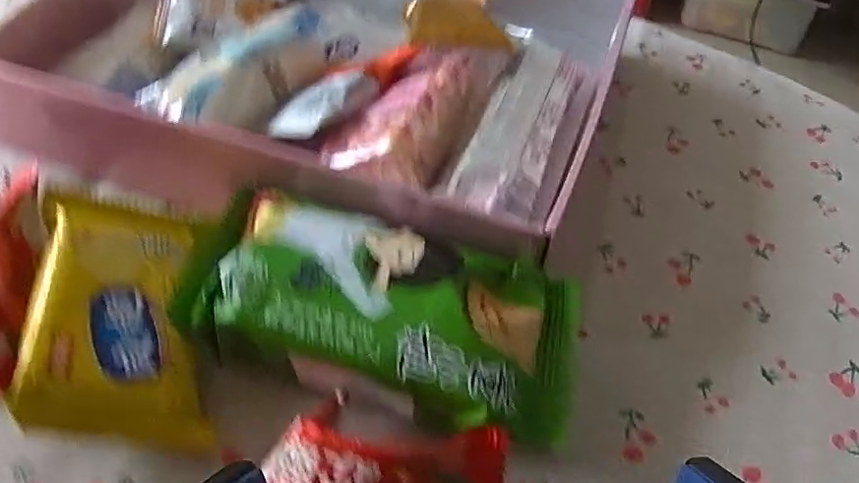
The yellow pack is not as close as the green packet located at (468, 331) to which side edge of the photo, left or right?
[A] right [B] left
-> [A] right
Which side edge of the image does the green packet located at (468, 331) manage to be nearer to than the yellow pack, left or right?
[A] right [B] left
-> [A] right
